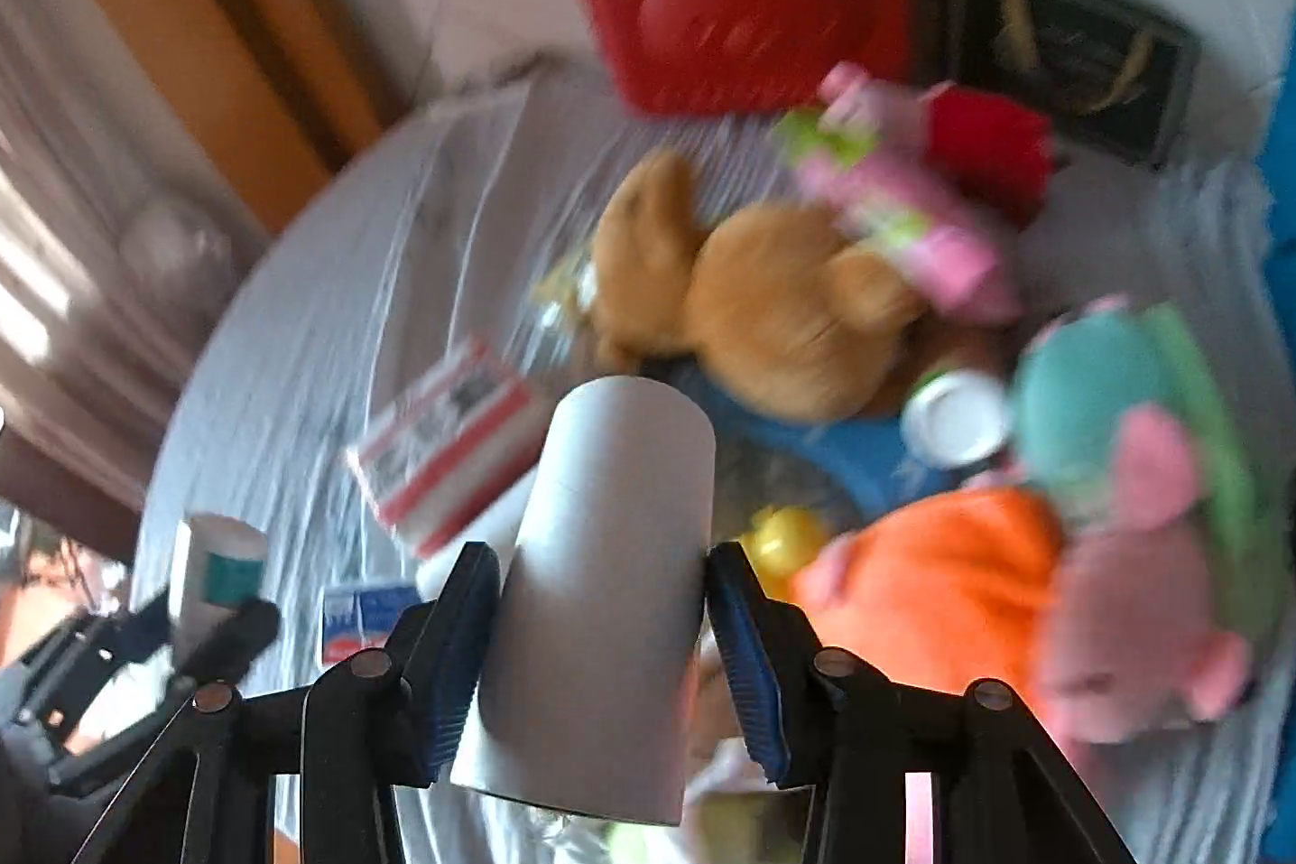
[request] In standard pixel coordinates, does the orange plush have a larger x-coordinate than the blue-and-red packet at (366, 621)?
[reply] Yes
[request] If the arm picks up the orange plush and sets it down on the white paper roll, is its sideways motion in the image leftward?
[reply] Yes
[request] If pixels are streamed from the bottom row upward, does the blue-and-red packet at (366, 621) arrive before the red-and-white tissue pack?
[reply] Yes
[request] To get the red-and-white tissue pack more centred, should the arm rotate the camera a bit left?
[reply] Yes
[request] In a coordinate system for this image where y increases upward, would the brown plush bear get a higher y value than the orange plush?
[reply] Yes
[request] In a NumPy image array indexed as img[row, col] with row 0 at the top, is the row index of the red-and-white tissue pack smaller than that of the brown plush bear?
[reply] No
